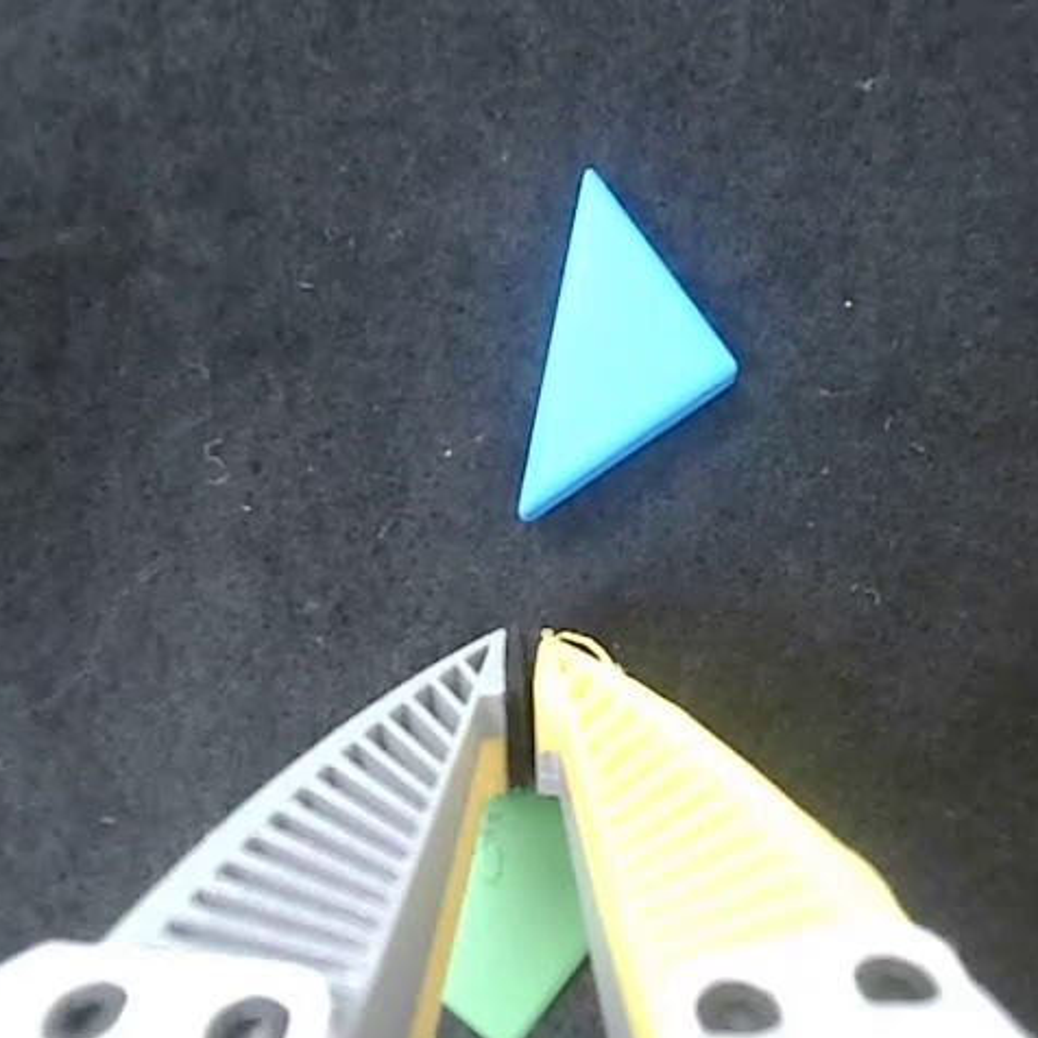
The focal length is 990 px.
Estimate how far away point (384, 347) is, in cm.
13.8
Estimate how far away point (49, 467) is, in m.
0.141
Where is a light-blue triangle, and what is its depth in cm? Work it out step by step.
Position in the image: (616, 352)
Opposite edges: (547, 343), (733, 379)
Size in pixels = sqrt((733 - 547)**2 + (379 - 343)**2) = 189 px
Real size ~ 2.4 cm
Distance = focal length * real size / size in pixels = 990 * 2.4 / 189 = 12.6 cm
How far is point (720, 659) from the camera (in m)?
0.131
